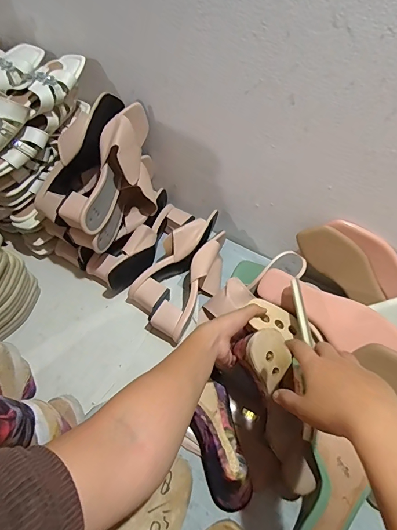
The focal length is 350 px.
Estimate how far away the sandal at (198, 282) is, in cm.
65.2
